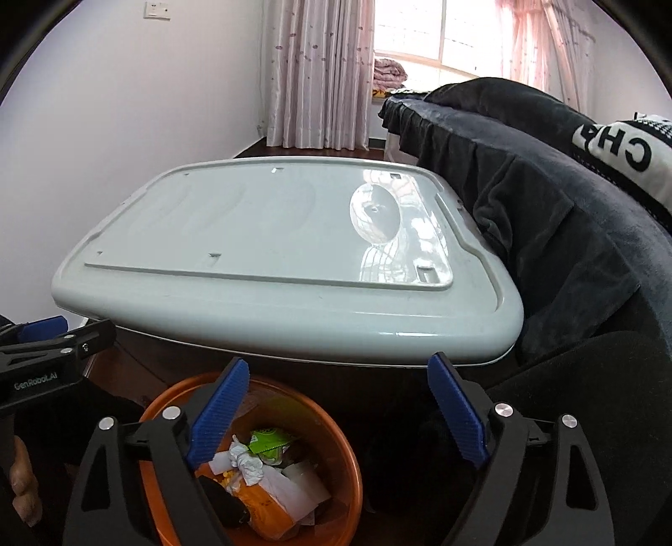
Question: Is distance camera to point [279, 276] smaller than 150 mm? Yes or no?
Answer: No

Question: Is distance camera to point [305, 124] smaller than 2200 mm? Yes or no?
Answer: Yes

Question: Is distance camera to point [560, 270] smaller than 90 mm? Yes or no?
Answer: No

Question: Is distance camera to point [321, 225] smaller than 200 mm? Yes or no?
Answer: No

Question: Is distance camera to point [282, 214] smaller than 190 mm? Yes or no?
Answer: No

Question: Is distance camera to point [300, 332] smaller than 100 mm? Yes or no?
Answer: No

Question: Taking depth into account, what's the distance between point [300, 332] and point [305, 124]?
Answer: 2027 mm

